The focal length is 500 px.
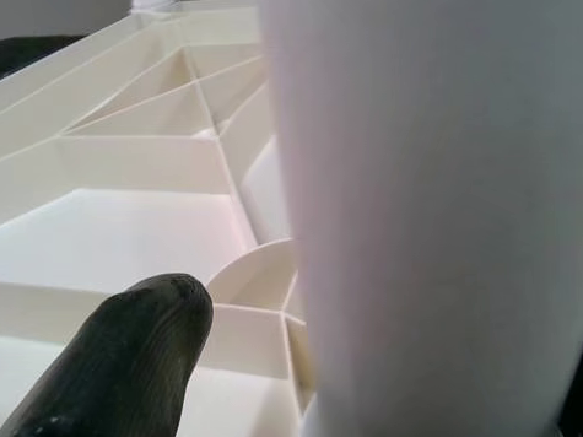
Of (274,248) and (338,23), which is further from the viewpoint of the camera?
(274,248)

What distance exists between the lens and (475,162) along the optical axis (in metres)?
0.05

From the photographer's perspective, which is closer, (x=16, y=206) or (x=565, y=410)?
(x=565, y=410)

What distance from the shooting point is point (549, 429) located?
65mm

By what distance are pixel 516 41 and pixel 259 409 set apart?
4.85 inches

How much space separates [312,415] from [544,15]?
67 millimetres

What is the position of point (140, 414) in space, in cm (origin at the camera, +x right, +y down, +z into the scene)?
(-2.0, 2.6, 6.4)

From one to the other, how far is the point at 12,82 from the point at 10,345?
0.722ft

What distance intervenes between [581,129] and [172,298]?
63 mm

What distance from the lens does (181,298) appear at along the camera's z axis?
8.4 cm

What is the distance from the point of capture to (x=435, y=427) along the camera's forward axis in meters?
0.06

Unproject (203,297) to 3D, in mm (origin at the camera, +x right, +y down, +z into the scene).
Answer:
(-16, 15, 92)

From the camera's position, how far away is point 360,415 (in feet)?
0.21

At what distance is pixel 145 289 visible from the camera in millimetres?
83

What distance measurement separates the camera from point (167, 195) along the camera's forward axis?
26.1cm

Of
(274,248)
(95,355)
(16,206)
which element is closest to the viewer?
(95,355)

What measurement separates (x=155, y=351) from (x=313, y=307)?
0.95 inches

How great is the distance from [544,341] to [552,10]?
0.114 feet

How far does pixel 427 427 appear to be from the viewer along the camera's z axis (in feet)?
0.19

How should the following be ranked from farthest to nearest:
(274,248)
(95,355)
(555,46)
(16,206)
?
(16,206) > (274,248) > (95,355) > (555,46)

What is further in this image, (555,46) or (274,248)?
(274,248)

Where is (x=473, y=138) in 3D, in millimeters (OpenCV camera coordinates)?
(17, -8, 47)

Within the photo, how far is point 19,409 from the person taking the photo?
0.197 feet
